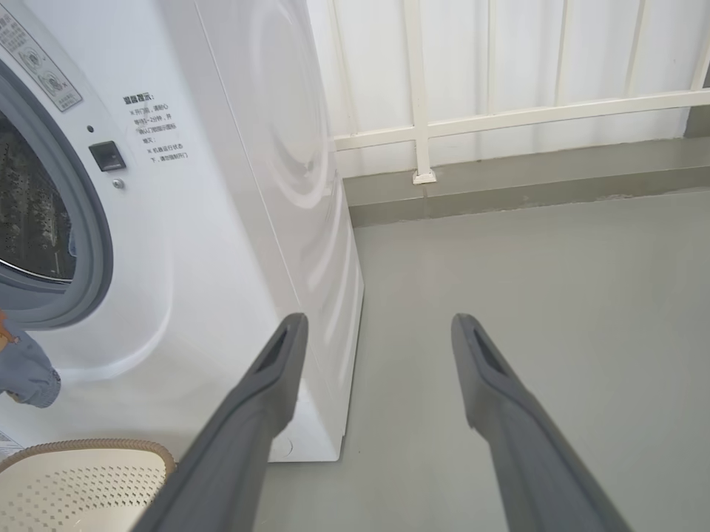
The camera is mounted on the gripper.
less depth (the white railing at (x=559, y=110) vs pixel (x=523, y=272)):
pixel (x=523, y=272)
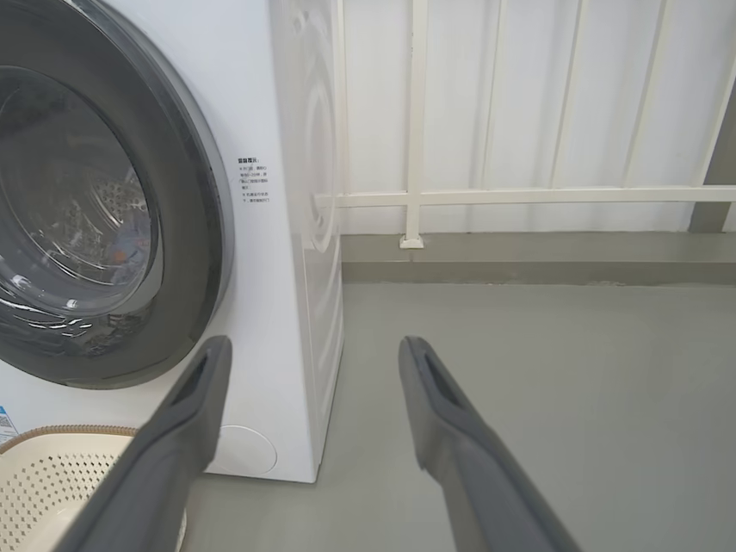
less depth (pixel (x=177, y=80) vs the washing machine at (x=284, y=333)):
pixel (x=177, y=80)
